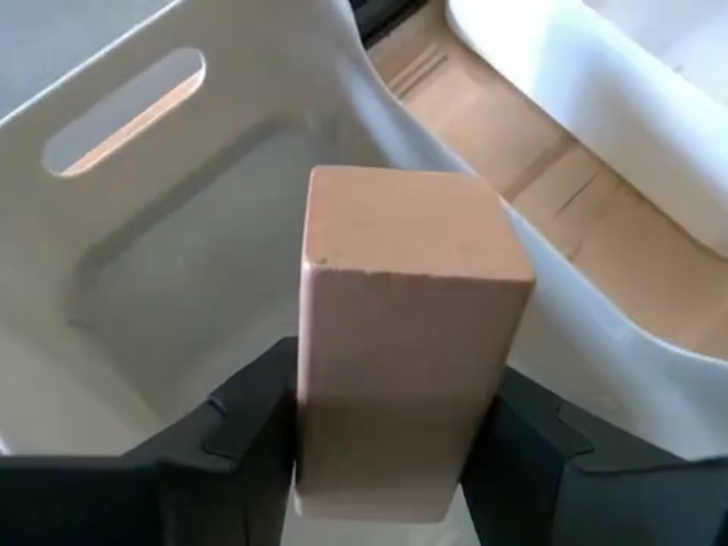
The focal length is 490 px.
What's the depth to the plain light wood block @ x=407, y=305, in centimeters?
6.8 cm.
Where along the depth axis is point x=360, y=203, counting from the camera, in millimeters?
78 mm.
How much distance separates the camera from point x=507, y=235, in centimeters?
7.4 cm.
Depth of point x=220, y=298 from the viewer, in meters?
0.191 m.
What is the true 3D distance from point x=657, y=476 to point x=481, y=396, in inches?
1.2 in.
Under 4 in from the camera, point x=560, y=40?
No.
